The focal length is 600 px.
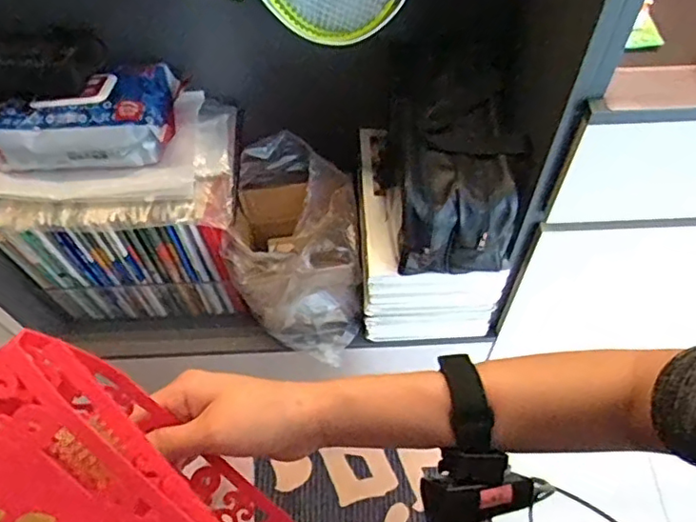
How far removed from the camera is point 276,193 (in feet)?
3.280

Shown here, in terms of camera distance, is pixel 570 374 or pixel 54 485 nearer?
pixel 54 485

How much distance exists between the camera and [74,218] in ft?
2.836

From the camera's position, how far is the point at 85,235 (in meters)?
0.879

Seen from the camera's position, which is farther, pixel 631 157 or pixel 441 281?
pixel 441 281

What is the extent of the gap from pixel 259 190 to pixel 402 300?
30.0 centimetres

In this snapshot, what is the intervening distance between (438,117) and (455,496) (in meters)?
0.517

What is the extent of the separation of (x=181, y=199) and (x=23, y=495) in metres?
0.626

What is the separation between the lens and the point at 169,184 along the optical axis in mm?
853

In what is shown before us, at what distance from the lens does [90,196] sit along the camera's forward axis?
34.15 inches

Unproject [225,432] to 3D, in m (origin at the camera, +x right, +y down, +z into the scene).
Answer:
(-0.072, 0.101, 0.351)

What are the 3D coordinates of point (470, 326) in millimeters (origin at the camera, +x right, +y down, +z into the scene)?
(213, 113, 1029)

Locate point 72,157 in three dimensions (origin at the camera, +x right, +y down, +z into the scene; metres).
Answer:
(-0.379, -0.143, 0.829)

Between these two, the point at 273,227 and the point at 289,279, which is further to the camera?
the point at 273,227

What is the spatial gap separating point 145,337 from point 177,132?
1.333 feet

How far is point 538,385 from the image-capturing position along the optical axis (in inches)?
14.95

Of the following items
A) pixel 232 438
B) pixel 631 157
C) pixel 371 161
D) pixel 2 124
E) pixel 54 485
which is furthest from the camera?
pixel 371 161

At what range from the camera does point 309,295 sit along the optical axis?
98.4cm

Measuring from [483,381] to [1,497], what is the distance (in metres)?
0.273

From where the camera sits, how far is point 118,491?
0.935 feet

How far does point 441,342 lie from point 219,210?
459 mm

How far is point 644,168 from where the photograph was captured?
68.0 cm

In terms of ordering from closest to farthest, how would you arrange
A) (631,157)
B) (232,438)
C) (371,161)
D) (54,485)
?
(54,485) → (232,438) → (631,157) → (371,161)
